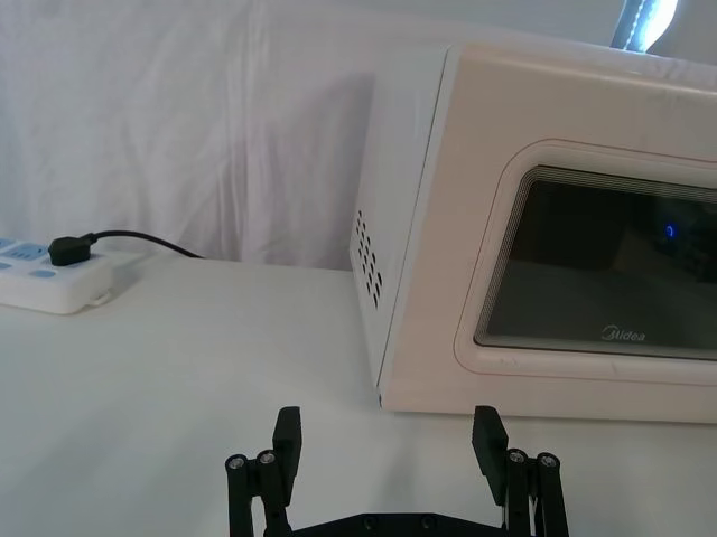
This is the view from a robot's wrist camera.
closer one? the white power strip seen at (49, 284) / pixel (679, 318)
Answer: Pixel (679, 318)
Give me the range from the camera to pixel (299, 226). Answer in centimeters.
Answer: Approx. 58.4 centimeters
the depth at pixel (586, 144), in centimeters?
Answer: Approx. 24.0 centimeters
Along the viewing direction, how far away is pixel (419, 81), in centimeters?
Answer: Approx. 27.7 centimeters
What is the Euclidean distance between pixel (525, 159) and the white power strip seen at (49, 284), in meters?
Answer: Approx. 0.389 meters
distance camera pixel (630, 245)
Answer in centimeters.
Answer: Approx. 28.1 centimeters
